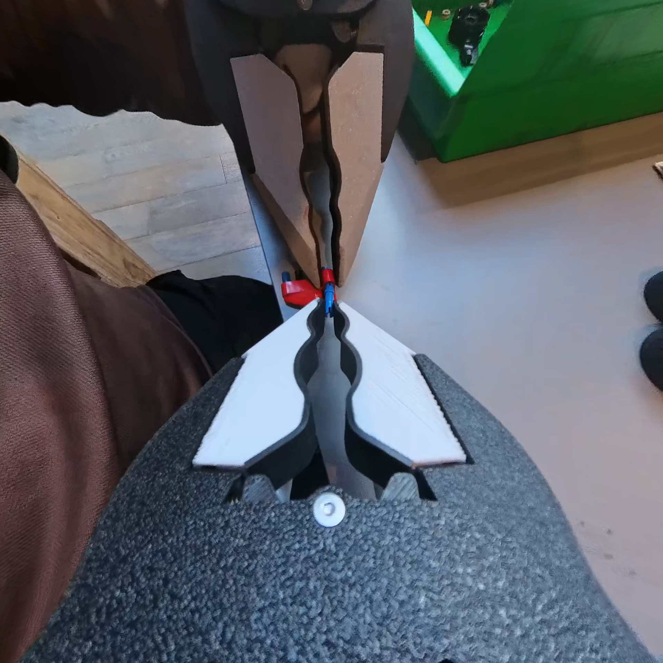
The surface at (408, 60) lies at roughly 12.0 centimetres from the camera.
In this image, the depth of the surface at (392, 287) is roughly 17.3 centimetres.
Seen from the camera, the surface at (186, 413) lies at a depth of 7.5 centimetres.
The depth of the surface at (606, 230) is 19.0 centimetres.
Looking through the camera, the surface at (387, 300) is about 17.0 centimetres away.
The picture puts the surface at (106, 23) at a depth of 15.5 centimetres.
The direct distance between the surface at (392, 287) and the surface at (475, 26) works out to 25.7 centimetres.
